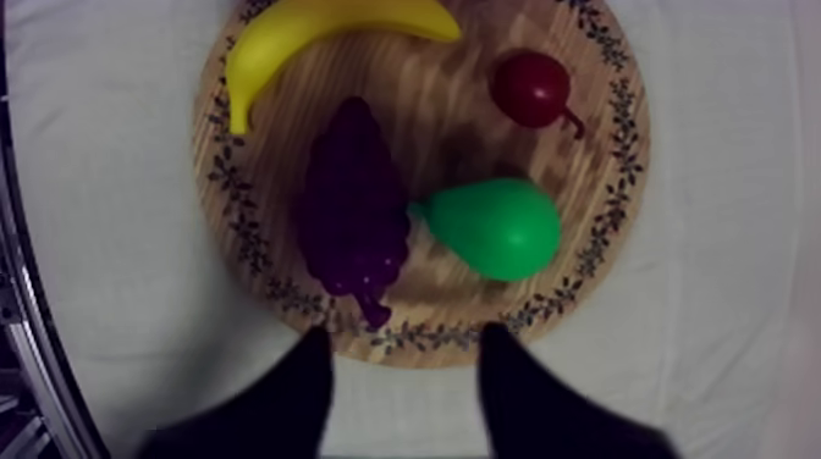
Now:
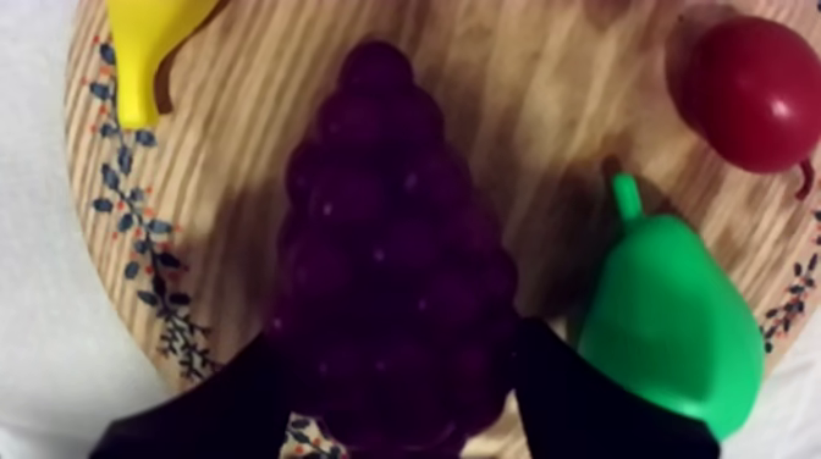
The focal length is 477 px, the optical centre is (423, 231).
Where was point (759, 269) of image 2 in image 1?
[579, 190]
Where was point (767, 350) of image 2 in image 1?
[605, 244]
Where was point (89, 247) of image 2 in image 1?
[203, 201]
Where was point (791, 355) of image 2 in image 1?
[637, 257]
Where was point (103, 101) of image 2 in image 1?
[215, 124]
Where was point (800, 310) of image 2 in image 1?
[623, 216]
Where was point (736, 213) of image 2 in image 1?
[551, 158]
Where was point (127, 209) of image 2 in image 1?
[227, 178]
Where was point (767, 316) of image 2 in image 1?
[596, 220]
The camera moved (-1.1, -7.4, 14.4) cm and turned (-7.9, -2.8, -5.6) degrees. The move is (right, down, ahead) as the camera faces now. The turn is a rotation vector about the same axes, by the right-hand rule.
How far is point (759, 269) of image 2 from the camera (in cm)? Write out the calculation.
In image 1: (579, 190)
Lens distortion: too large to triangulate
Depth ≈ 15.7 cm
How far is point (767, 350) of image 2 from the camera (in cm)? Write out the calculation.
In image 1: (605, 244)
Lens distortion: too large to triangulate
Depth ≈ 16.9 cm
